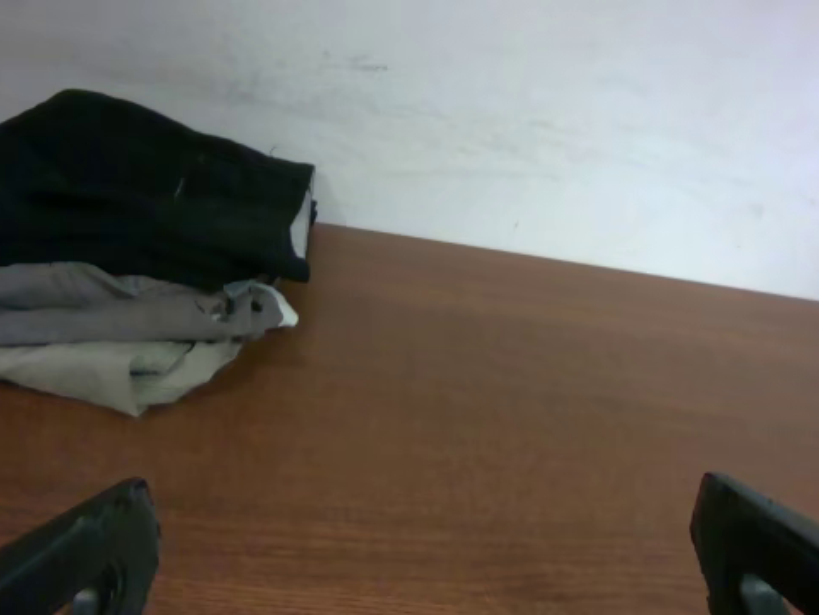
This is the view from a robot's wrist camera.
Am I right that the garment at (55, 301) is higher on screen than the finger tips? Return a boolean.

True.

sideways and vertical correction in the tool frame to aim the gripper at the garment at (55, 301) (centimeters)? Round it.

It's 22 centimeters to the left and 7 centimeters down in the gripper's frame.

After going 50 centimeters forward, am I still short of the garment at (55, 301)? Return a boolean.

false

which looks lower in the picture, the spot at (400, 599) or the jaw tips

In the picture, the spot at (400, 599) appears lower than the jaw tips.

